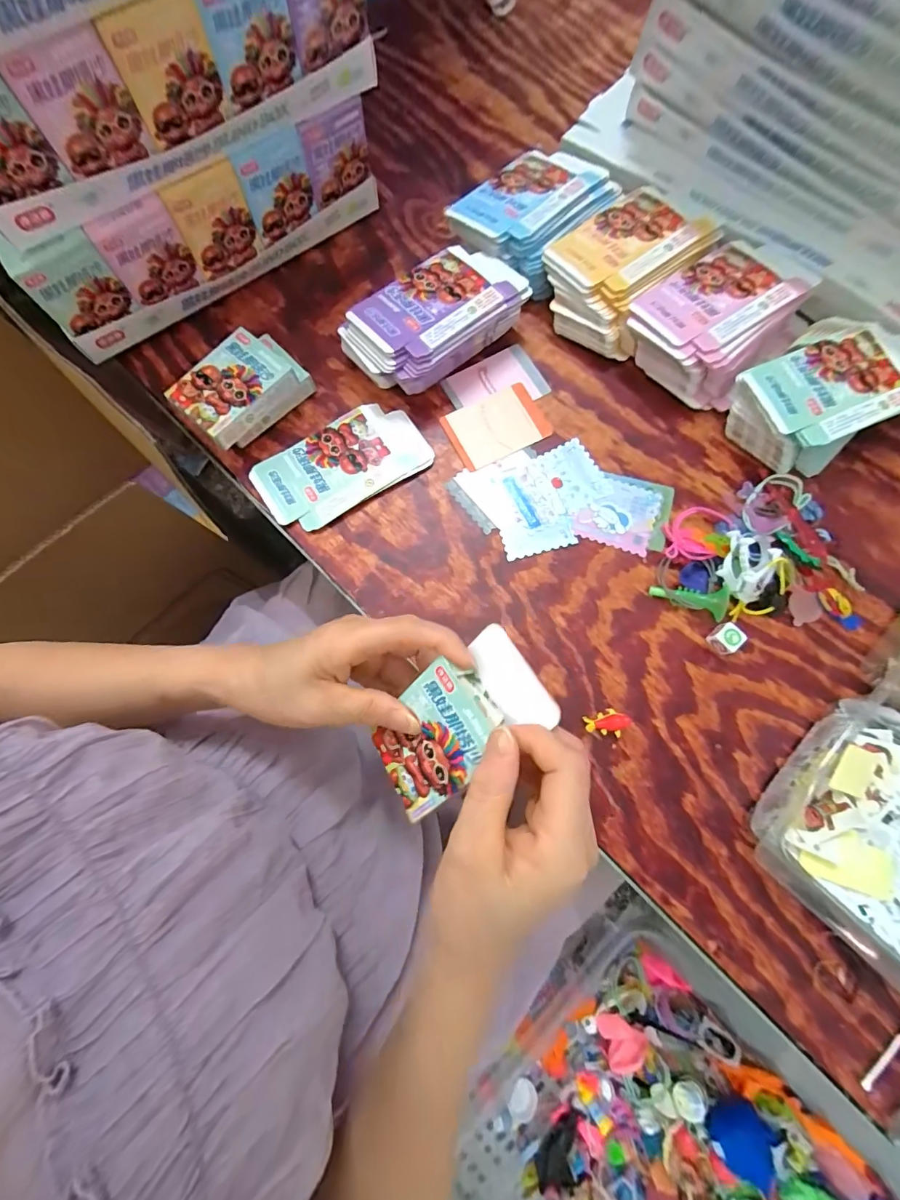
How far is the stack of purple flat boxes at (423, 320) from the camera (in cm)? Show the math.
Edge pixels: (360, 369), (508, 266)
Actual size ≈ 16.9 cm
Size in pixels = √((508 - 360)² + (369 - 266)²) = 180 px
Focal length ≈ 450 px
Depth = focal length · actual size / size in pixels = 450 · 16.9 / 180 = 42.2 cm
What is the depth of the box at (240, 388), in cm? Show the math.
Edge pixels: (199, 429), (287, 353)
Actual size ≈ 10.7 cm
Size in pixels = √((287 - 199)² + (429 - 353)²) = 116 px
Depth = focal length · actual size / size in pixels = 450 · 10.7 / 116 = 41.5 cm
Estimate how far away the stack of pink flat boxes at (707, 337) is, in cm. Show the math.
Edge pixels: (761, 249), (646, 374)
Actual size ≈ 15.7 cm
Size in pixels = √((761 - 646)² + (374 - 249)²) = 170 px
Depth = focal length · actual size / size in pixels = 450 · 15.7 / 170 = 41.6 cm
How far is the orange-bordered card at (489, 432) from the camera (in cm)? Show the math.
Edge pixels: (452, 446), (538, 407)
Actual size ≈ 8.8 cm
Size in pixels = √((538 - 452)² + (446 - 407)²) = 94 px
Depth = focal length · actual size / size in pixels = 450 · 8.8 / 94 = 42.1 cm
